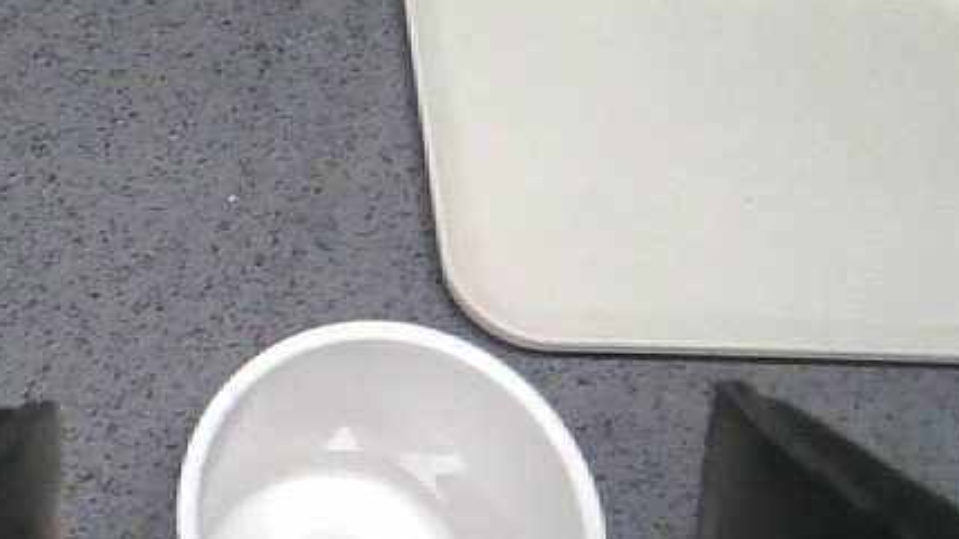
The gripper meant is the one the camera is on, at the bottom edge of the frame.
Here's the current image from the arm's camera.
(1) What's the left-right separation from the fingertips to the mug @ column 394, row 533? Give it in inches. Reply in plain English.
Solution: The off-center distance of the mug @ column 394, row 533 from the gripper centerline is 0.2 in to the right.
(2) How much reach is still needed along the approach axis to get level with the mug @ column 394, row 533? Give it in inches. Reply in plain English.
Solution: The along-axis distance from the fingertips to the mug @ column 394, row 533 works out to 6.8 in.
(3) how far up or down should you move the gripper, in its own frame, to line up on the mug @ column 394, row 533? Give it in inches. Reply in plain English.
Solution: The up/down move of the end effector in its own frame that lines it up with the mug @ column 394, row 533 is 5.0 in down.
